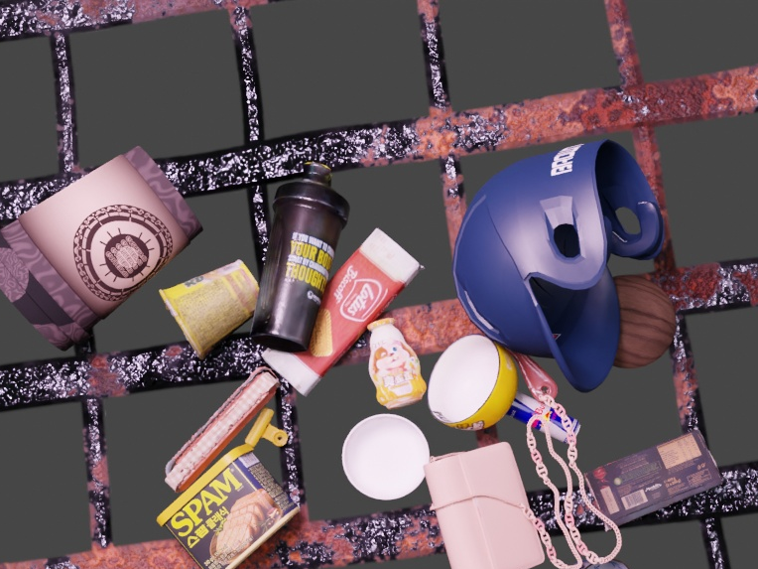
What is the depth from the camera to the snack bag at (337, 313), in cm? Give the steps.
Opposite edges: (401, 246), (282, 378)
Real size parallel to the image plane ≈ 22.3 cm
Size in pixels = √((401 - 282)² + (378 - 246)²) = 178 px
Focal length ≈ 910 px
Distance from the camera = focal length × real size / size in pixels = 910 × 22.3 / 178 = 114.0 cm
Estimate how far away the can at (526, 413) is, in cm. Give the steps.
Opposite edges: (512, 401), (578, 434)
Real size parallel to the image plane ≈ 9.0 cm
Size in pixels = √((578 - 512)² + (434 - 401)²) = 74 px
Distance from the camera = focal length × real size / size in pixels = 910 × 9.0 / 74 = 110.7 cm
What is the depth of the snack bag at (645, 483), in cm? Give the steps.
Opposite edges: (595, 502), (711, 455)
Real size parallel to the image plane ≈ 15.3 cm
Size in pixels = √((711 - 595)² + (502 - 455)²) = 125 px
Distance from the camera = focal length × real size / size in pixels = 910 × 15.3 / 125 = 111.4 cm
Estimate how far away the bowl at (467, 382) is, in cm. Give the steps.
Opposite edges: (473, 334), (474, 431)
Real size parallel to the image plane ≈ 11.7 cm
Size in pixels = √((474 - 473)² + (431 - 334)²) = 97 px
Distance from the camera = focal length × real size / size in pixels = 910 × 11.7 / 97 = 109.8 cm
